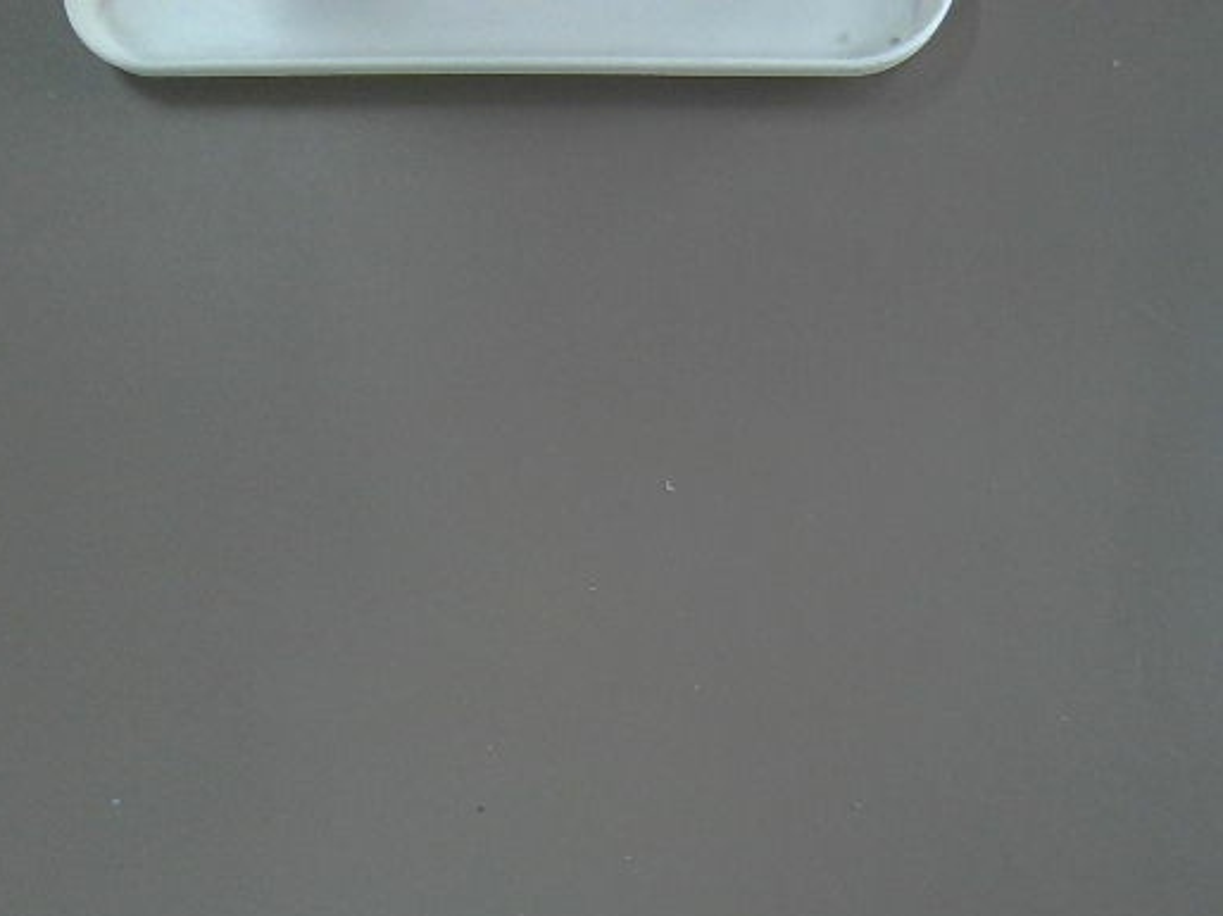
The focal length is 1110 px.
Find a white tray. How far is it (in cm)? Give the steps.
Position in the image: (196, 48)
Opposite edges: (82, 36), (929, 36)
Span in the image = 929 - 82 = 847 px
Actual span ≈ 29.2 cm
Distance from the camera = focal length × actual span / span in the image = 1110 × 29.2 / 847 = 38.3 cm
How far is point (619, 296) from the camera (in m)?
0.37
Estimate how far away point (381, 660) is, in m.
0.37
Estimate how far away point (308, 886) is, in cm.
36.2
